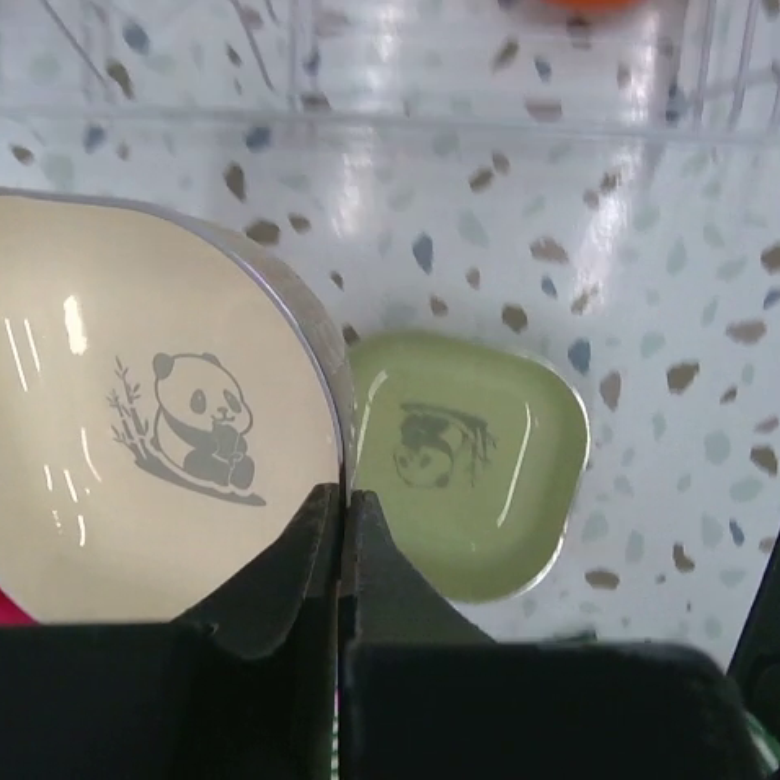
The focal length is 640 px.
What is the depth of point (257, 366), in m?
0.159
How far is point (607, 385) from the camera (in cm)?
35.3
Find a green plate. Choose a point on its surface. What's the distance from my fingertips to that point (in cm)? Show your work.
Where the fingertips would meet: at (345, 498), depth ≈ 14.8 cm
Green plate: at (474, 433), depth ≈ 36.3 cm
Ahead = object depth − fingertip depth = 36.3 − 14.8 = 21.5 cm
Right of the fingertips ≈ 6.1 cm
Down from the fingertips ≈ -0.2 cm
Distance = √(ahead² + right² + down²) = √(21.5² + 6.1² + (-0.2)²) = 22.3 cm
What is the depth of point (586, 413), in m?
0.357
